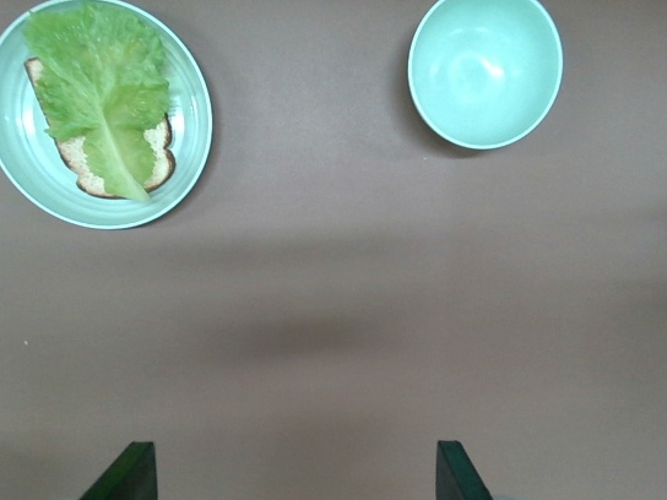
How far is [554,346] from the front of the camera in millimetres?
514

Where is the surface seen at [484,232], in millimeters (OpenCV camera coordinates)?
(155, -18, 489)

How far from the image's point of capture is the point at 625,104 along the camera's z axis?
47.8cm

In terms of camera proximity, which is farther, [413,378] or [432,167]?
[413,378]

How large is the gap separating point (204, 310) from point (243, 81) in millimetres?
228

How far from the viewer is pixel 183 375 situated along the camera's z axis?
0.493 meters

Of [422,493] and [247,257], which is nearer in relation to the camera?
[247,257]

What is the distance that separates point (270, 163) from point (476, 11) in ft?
0.749

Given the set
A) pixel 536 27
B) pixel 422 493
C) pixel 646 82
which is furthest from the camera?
pixel 422 493

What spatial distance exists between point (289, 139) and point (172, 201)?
0.126 m

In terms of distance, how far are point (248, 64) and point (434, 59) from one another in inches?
6.74

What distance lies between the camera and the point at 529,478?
538 mm

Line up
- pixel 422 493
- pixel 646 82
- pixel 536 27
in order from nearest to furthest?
pixel 536 27 → pixel 646 82 → pixel 422 493

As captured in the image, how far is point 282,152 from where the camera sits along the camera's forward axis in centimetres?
46.4

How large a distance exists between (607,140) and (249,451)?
0.496 metres

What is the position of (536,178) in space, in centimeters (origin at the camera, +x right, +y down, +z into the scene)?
(20.4, -7.2, 48.4)

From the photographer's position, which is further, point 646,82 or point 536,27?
point 646,82

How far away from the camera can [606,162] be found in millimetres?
486

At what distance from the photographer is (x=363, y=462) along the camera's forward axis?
0.520m

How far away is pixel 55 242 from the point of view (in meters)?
0.463

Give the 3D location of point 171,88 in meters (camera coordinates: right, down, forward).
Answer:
(-0.149, -0.148, 0.441)

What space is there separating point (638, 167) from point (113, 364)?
0.578 metres

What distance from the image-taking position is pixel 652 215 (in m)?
0.498
